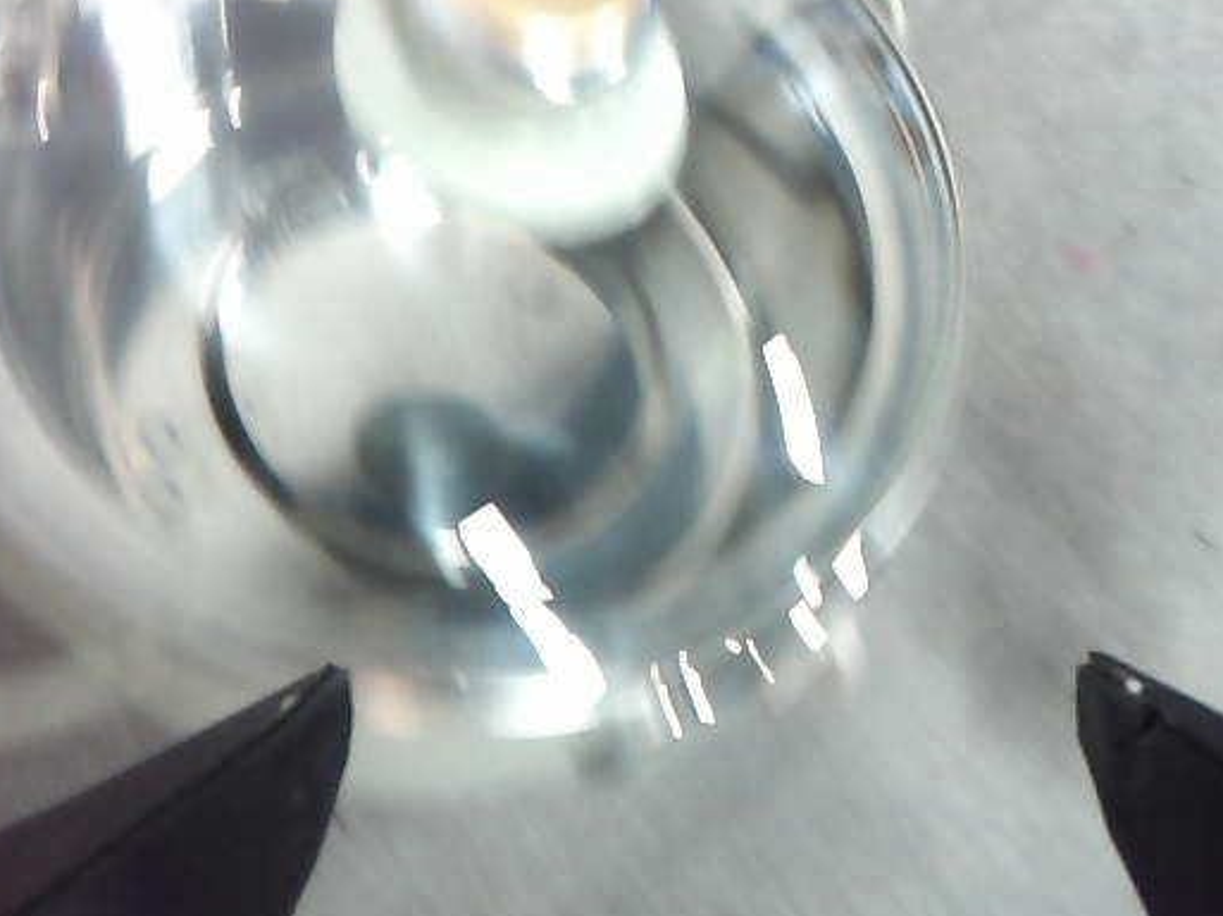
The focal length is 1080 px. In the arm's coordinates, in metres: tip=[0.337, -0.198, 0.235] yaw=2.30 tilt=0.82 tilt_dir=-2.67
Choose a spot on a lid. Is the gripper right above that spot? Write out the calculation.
Lid: pixel (842, 261)
Going straight down, the gripper lands at: (519, 860)
Error right in the picture ≈ 0.069 m
Error up in the picture ≈ 0.155 m
Picture right, in the arm's axes = (cos(yaw), sin(yaw)) = (cos(2.30), sin(2.30)) = (-0.666, 0.746)
Picture up, in the arm's axes = (-sin(yaw), cos(yaw)) = (-0.746, -0.666)
Move = error right · picture right + error up · picture up = 0.069 · (-0.666, 0.746) + 0.155 · (-0.746, -0.666) = (-0.162, -0.052) m
New position = tip + move = (0.337, -0.198) + (-0.162, -0.052) = (0.175, -0.250) m
Length of the move = √((-0.162)² + (-0.052)²) = 0.170 m
Lined up (within 0.02 m)? 0.170 ≥ 0.02, so no
